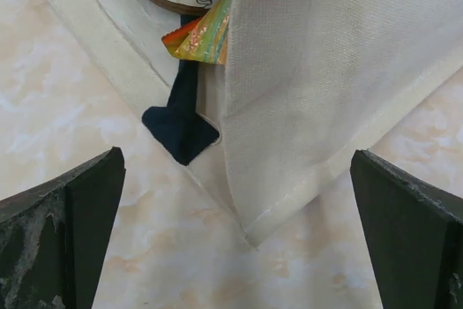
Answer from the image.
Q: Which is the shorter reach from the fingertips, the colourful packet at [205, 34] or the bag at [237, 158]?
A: bag
